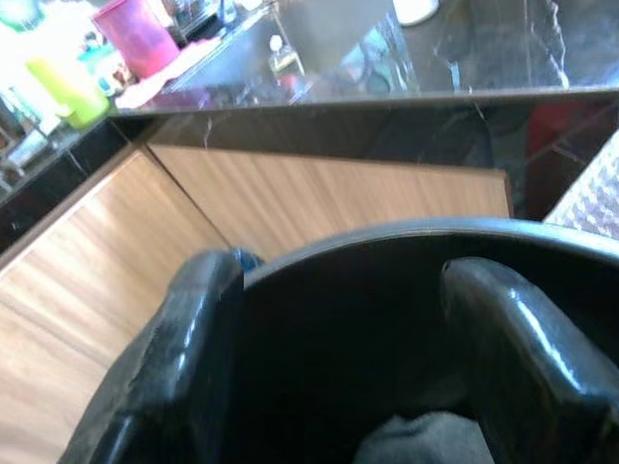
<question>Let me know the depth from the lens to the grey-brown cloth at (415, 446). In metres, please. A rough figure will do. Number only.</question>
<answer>0.27</answer>
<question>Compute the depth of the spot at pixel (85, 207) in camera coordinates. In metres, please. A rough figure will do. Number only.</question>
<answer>1.01</answer>
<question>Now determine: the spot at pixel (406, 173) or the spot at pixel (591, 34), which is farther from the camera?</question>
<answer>spot at pixel (406, 173)</answer>
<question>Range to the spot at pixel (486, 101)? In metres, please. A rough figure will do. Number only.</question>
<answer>0.36</answer>
